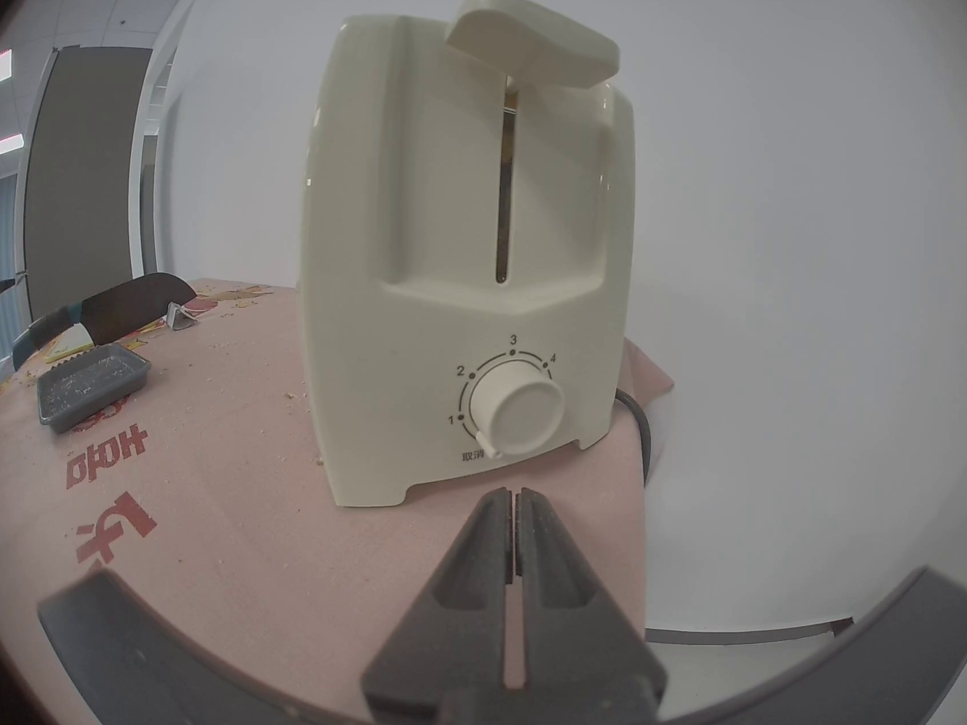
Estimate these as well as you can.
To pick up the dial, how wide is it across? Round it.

3 cm

